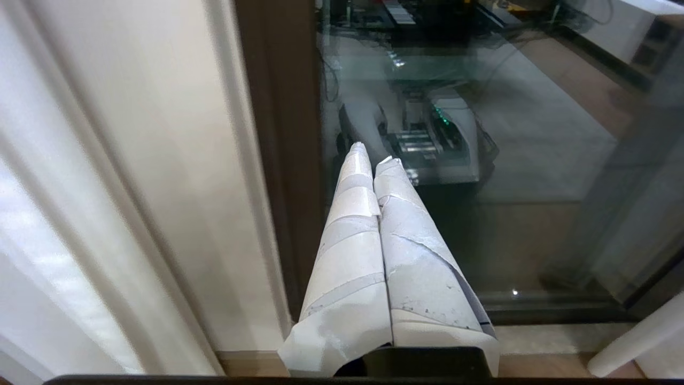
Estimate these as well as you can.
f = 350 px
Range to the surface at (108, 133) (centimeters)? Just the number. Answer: 45.5
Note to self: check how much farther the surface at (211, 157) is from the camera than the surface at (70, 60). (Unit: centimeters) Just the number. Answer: 10.6
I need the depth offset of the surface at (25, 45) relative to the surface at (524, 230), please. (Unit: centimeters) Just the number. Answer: -45.2
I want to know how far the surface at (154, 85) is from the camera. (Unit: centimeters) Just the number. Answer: 41.5
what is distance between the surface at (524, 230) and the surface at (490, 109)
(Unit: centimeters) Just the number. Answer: 35.6
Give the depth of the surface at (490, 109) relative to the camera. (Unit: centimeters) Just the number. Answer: 57.1
